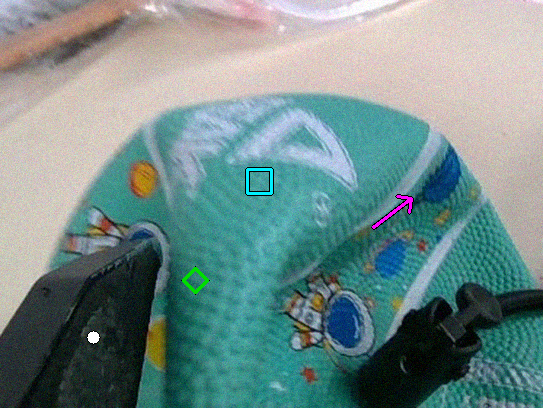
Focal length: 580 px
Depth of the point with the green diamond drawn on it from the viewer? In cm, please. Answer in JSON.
{"estimate_cm": 8.9}

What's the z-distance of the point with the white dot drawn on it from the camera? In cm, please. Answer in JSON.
{"estimate_cm": 7.3}

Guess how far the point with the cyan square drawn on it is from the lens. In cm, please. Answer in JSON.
{"estimate_cm": 10.0}

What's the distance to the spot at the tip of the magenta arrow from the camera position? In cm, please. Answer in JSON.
{"estimate_cm": 15.4}

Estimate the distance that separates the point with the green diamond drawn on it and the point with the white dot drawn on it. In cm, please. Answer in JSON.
{"estimate_cm": 2.0}

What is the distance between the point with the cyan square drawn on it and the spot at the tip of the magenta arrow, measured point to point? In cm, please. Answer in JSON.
{"estimate_cm": 6.7}

